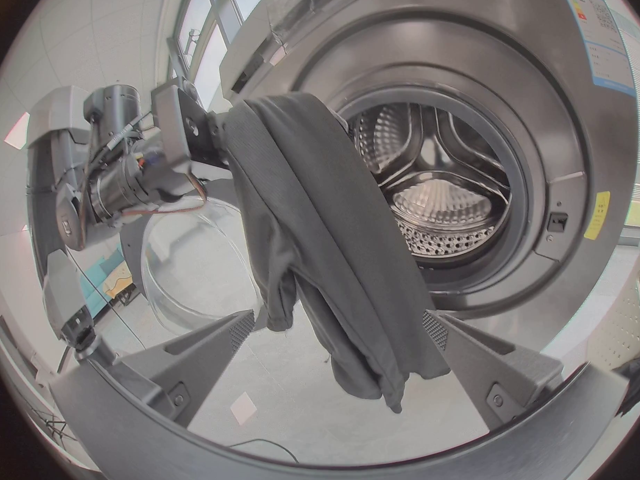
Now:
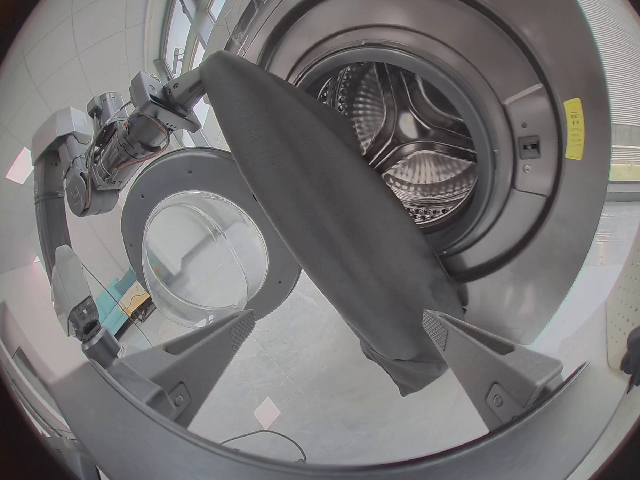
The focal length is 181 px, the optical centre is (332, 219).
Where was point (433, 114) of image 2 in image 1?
[457, 146]
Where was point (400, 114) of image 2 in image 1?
[423, 141]
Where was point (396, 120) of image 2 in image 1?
[420, 146]
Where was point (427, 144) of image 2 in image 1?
[446, 175]
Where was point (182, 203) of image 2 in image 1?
[189, 210]
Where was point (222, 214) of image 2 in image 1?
[233, 227]
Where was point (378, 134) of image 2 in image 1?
[398, 156]
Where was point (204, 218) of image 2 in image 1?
[213, 228]
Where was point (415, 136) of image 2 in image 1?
[433, 163]
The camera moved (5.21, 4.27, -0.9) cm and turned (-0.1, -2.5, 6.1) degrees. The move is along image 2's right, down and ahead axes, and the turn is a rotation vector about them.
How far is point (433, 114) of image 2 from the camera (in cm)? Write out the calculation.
Match in image 1: (457, 146)
Lens distortion: too large to triangulate
Estimated depth ≈ 34.2 cm
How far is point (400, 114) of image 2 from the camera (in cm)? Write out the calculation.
Match in image 1: (423, 141)
Lens distortion: too large to triangulate
Estimated depth ≈ 38.9 cm
